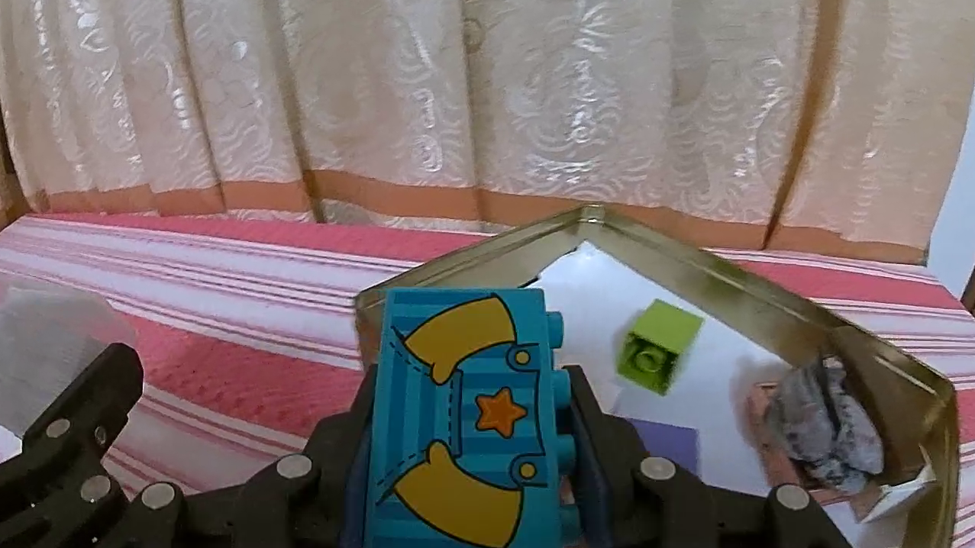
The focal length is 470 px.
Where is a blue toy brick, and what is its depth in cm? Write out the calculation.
Position in the image: (468, 459)
Edge pixels: (372, 425), (556, 425)
Size in the image = 556 − 372 = 184 px
Real size ≈ 3.7 cm
Depth = focal length × real size ÷ size in the image = 470 × 3.7 ÷ 184 = 9.5 cm
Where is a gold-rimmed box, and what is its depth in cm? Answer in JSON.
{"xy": [795, 328], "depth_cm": 23.4}
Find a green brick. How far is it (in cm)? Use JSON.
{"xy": [663, 331], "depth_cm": 22.8}
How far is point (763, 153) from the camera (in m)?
0.336
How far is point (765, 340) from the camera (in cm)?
25.2
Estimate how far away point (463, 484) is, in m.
0.083
